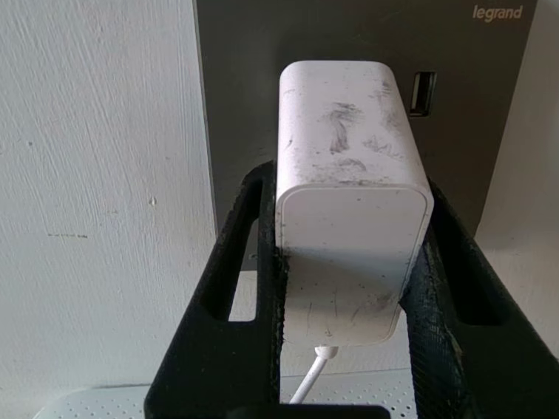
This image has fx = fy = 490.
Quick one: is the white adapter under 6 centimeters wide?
yes
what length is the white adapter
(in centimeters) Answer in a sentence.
The length of the white adapter is about 7.2 centimeters.
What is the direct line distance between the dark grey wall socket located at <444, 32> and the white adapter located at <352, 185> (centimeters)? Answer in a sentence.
The white adapter located at <352, 185> lies at a distance from the dark grey wall socket located at <444, 32> of about 6.3 centimeters.
